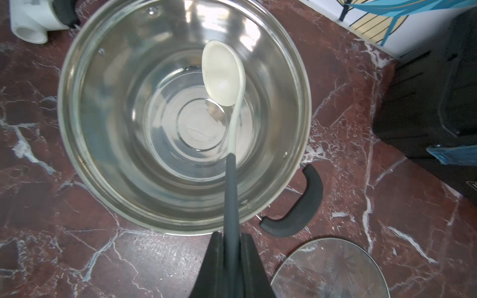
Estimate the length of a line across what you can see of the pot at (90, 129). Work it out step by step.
Real size ≈ 25.6 cm
Opposite edges: (58, 117), (310, 117)
Apparent size = 310 − 58 = 252 px
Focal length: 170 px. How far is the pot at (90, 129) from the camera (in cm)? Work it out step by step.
Distance = focal length × real size ÷ apparent size = 170 × 25.6 ÷ 252 = 17.3 cm
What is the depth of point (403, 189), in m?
0.340
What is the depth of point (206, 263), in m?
0.067
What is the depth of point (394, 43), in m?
0.372
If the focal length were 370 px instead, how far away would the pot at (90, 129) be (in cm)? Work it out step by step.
Distance = focal length × real size ÷ apparent size = 370 × 25.6 ÷ 252 = 37.6 cm
